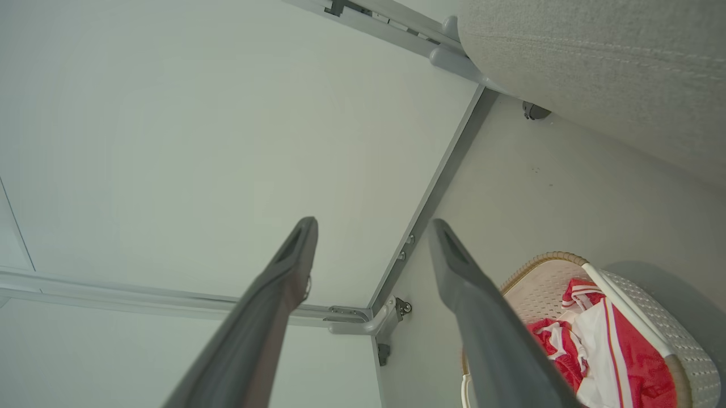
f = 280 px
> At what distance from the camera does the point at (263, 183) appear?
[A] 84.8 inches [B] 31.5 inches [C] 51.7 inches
B
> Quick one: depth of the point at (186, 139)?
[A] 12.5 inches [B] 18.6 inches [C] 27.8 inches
C
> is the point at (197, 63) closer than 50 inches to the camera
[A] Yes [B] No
A
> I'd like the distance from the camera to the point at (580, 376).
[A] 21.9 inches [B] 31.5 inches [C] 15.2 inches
C
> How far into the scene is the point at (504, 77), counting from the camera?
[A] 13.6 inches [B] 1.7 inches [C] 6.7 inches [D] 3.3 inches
A
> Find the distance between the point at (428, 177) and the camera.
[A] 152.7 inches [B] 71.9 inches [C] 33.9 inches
C
